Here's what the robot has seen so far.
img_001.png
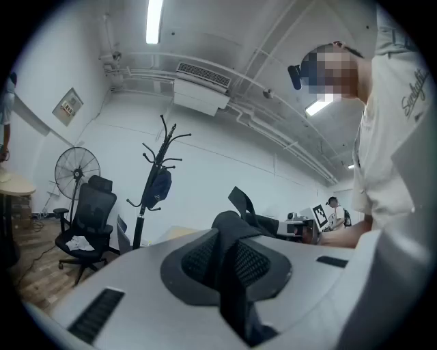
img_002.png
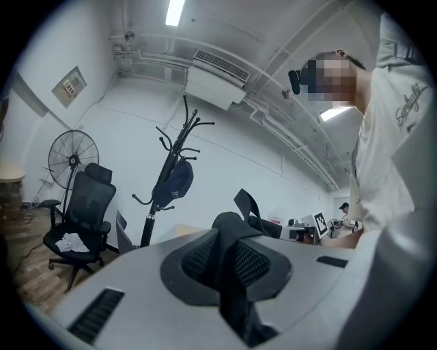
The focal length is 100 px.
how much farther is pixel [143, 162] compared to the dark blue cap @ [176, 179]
0.80 metres
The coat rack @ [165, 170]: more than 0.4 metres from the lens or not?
yep
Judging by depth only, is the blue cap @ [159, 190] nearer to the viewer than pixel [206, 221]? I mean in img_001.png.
yep
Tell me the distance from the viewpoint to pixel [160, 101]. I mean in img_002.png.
1.55 metres
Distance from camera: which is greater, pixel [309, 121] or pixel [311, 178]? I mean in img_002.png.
pixel [311, 178]
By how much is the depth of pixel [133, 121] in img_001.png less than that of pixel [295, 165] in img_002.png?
0.96 metres
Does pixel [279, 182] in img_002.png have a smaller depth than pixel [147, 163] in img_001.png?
nope
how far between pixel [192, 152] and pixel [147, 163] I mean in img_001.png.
0.80 metres
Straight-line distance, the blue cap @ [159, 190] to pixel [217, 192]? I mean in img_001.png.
1.23 metres
